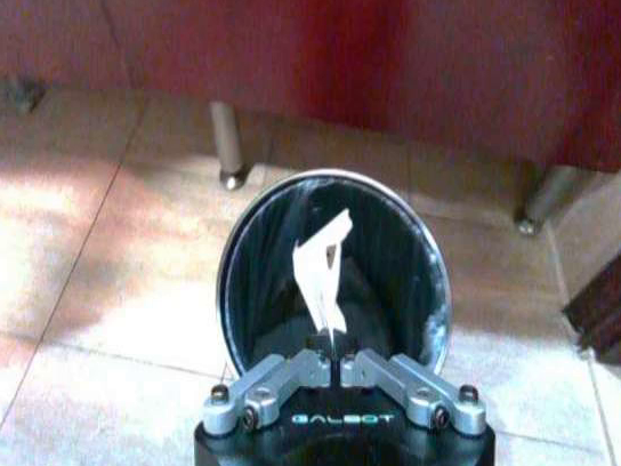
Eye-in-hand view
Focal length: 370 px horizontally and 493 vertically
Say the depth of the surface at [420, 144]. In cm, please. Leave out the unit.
84.2
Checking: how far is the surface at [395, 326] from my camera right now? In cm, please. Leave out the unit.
49.3
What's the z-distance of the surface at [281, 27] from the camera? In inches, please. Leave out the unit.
19.6
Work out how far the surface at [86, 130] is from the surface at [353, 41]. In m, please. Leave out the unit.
0.641
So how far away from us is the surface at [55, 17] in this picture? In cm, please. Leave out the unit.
53.1
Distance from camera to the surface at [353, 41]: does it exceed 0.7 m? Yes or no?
no
